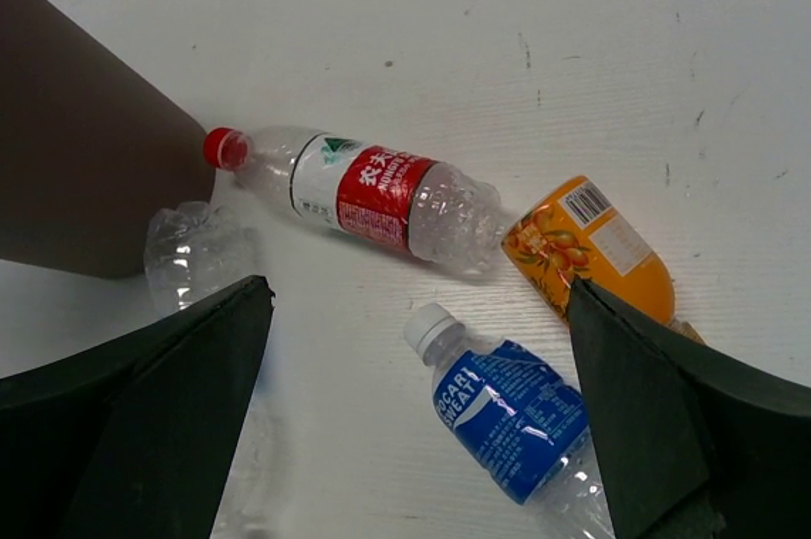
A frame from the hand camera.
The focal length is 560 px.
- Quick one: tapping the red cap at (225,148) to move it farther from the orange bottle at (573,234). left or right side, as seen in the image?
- right
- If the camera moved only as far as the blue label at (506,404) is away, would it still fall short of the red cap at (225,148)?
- yes
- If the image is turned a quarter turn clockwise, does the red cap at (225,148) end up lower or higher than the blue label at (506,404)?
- higher
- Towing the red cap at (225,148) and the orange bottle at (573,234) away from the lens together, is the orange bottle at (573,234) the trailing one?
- yes
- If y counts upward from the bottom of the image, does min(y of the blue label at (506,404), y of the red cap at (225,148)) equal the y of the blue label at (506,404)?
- yes
